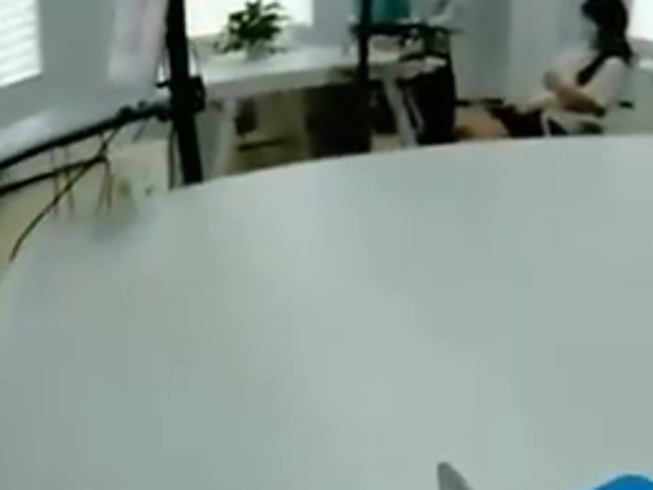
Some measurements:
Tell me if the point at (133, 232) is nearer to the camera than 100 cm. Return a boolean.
true
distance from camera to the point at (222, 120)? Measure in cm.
200.5 cm
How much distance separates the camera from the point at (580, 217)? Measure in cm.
50.8 cm
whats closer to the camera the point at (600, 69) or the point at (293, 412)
the point at (293, 412)
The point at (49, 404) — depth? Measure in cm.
31.2 cm
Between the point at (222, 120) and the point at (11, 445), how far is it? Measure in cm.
183.3 cm
